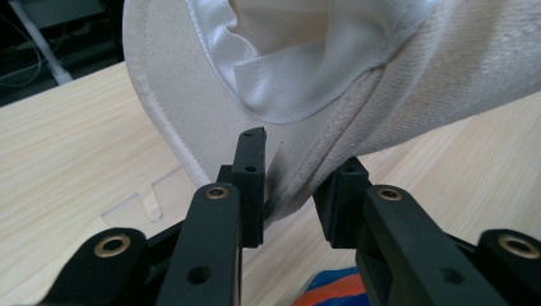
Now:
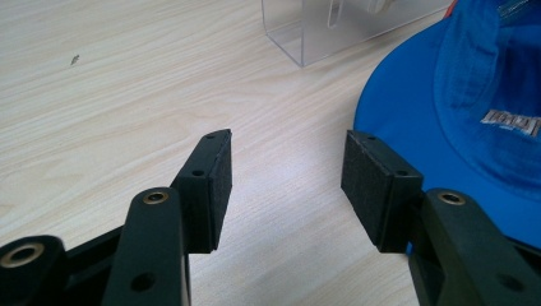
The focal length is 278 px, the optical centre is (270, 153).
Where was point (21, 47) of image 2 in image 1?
out of view
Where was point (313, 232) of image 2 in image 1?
out of view
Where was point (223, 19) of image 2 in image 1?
[87, 229]
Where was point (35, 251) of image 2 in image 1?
on the gripper
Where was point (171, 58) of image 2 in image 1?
out of view
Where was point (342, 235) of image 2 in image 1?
out of view
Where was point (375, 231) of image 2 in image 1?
on the gripper
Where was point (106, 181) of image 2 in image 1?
out of view
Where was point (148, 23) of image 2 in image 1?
out of view
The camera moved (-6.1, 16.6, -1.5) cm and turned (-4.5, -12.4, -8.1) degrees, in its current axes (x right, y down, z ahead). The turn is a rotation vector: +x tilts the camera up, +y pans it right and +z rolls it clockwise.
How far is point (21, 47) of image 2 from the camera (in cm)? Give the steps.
In image 1: out of view, so can't triangulate
Estimated depth: about 27.9 cm
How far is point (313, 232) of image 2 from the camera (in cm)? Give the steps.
In image 1: out of view, so can't triangulate
Estimated depth: about 15.0 cm
